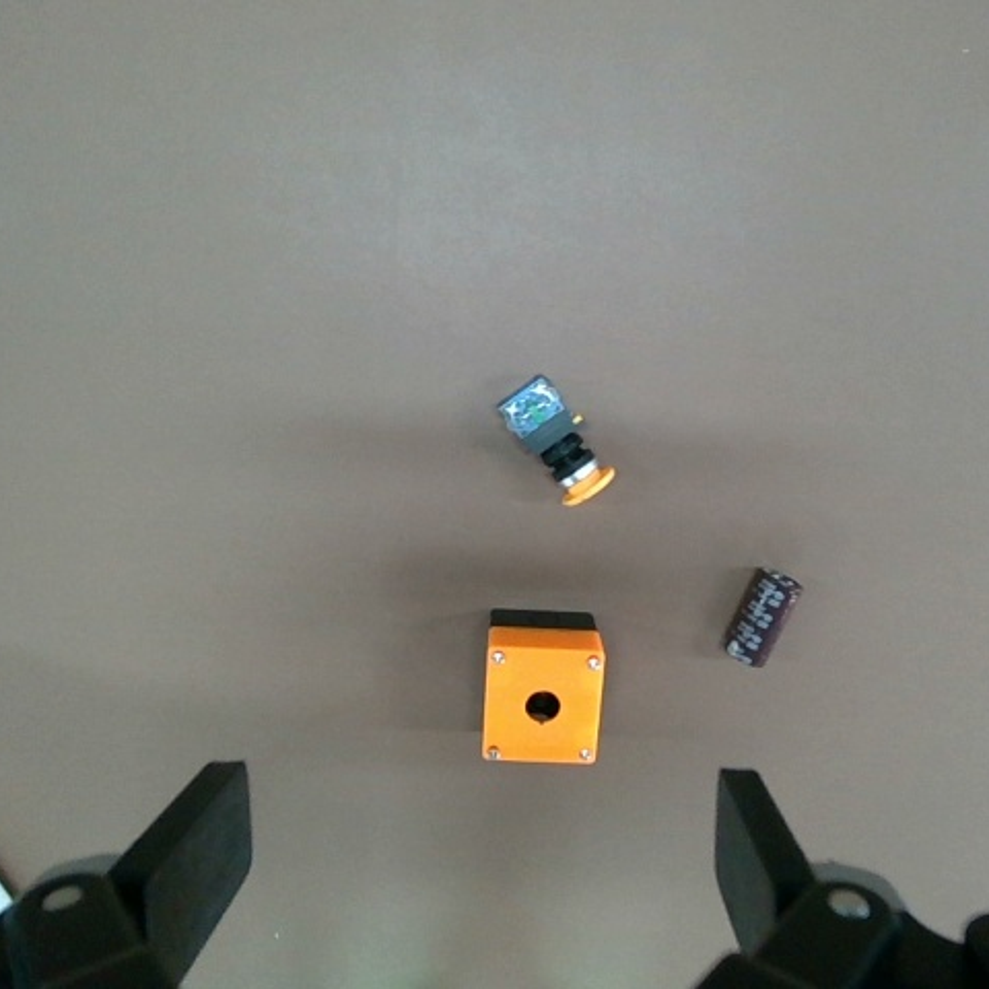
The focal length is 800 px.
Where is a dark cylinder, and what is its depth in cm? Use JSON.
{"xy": [765, 617], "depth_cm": 52.7}
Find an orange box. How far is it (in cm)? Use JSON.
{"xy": [542, 685], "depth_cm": 49.3}
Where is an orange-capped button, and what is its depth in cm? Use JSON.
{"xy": [559, 444], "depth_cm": 49.5}
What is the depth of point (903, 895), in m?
0.619
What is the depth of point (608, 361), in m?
0.508
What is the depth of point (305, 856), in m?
0.590
